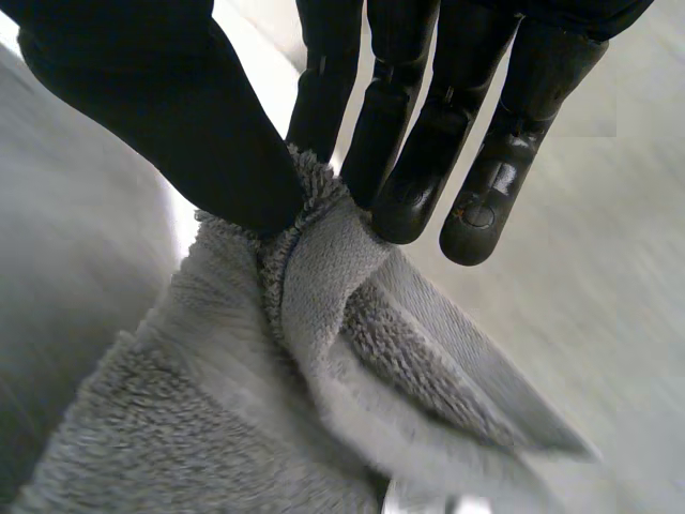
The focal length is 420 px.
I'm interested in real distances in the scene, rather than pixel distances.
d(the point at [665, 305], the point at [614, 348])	7.7 centimeters
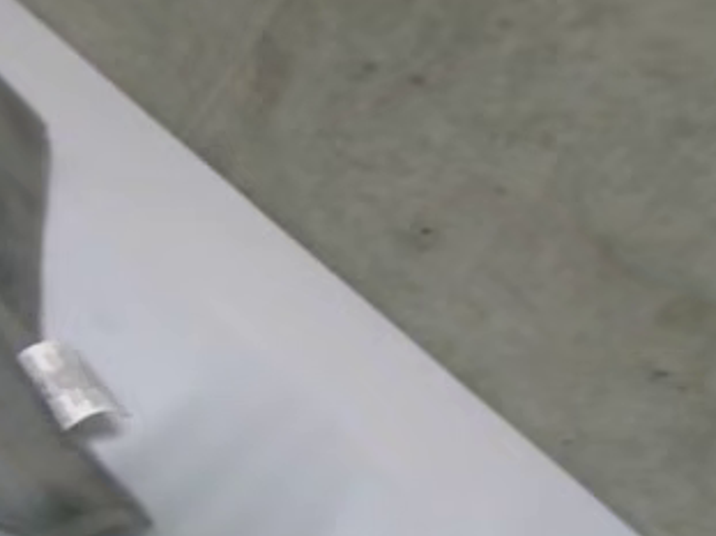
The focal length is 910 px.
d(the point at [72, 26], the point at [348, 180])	28.6 centimeters
